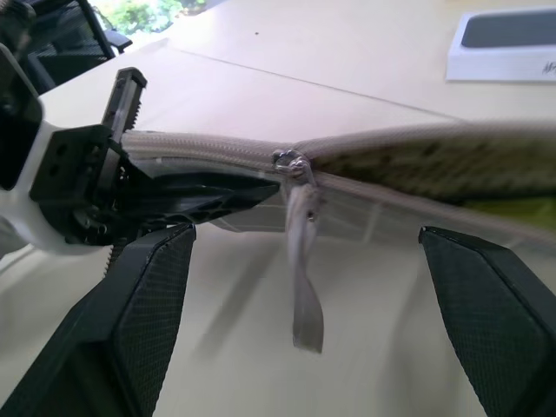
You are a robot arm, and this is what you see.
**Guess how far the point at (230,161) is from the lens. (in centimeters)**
I'd say 11.5 cm.

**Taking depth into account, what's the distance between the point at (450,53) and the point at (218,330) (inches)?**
They're about 11.5 in apart.

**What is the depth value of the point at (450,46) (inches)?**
Maybe 13.0 in.

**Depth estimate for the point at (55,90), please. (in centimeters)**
That's 54.8 cm.

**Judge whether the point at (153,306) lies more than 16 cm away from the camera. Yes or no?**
No.

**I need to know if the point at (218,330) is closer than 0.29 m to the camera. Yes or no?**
Yes.

